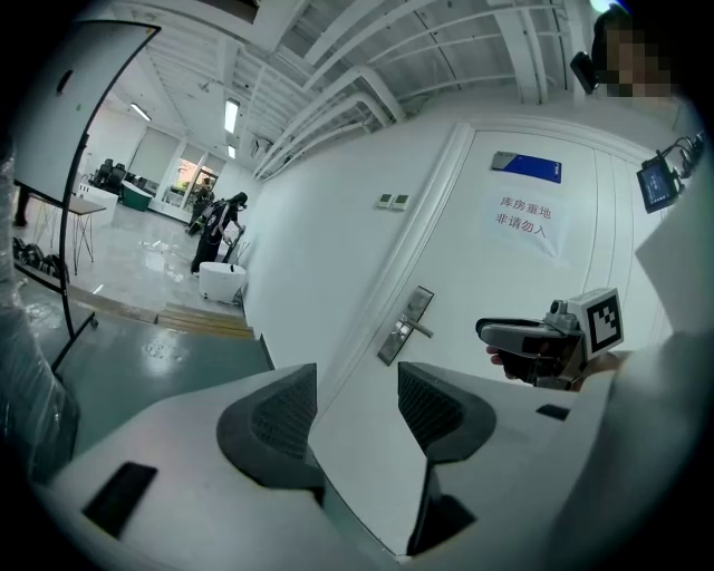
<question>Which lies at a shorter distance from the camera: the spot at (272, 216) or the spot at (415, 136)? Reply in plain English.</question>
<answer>Of the spot at (272, 216) and the spot at (415, 136), nearest the camera position is the spot at (415, 136).</answer>
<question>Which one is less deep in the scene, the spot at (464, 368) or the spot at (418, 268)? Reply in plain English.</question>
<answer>Between the spot at (464, 368) and the spot at (418, 268), the lens is nearest to the spot at (464, 368).</answer>
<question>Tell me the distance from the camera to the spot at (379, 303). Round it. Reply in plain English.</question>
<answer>In camera coordinates, the spot at (379, 303) has a depth of 0.71 m.</answer>
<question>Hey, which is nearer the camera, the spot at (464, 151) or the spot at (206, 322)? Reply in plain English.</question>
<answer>Looking at the spot at (464, 151) and the spot at (206, 322), the camera sits closer to the spot at (464, 151).</answer>
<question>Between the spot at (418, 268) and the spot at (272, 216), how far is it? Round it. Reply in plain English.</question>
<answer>A string stretched from the spot at (272, 216) to the spot at (418, 268) would measure 2.54 m.</answer>
